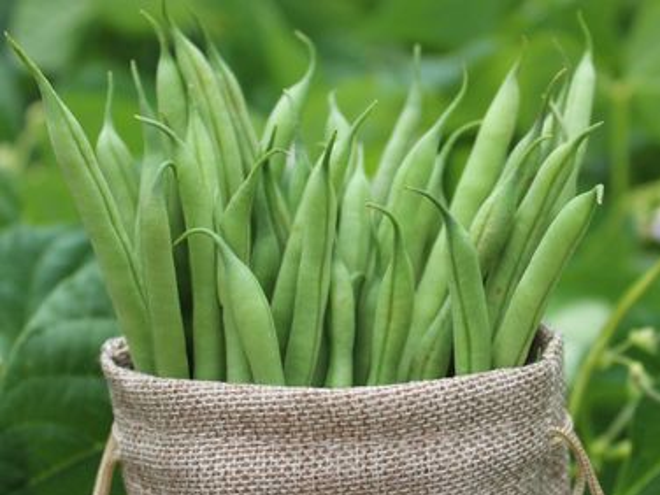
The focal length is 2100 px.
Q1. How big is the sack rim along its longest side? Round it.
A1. ~5 in

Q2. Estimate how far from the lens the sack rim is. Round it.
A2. ~21 in

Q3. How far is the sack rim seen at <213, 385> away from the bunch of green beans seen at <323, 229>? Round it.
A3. ~2 in

